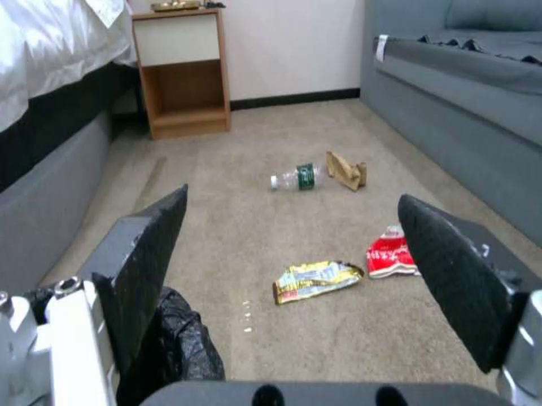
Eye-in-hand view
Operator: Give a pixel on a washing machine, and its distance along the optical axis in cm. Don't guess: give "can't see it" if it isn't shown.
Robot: can't see it
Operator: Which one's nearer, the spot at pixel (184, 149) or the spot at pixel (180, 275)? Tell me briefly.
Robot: the spot at pixel (180, 275)
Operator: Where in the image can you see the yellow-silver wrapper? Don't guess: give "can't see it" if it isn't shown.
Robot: (315, 279)
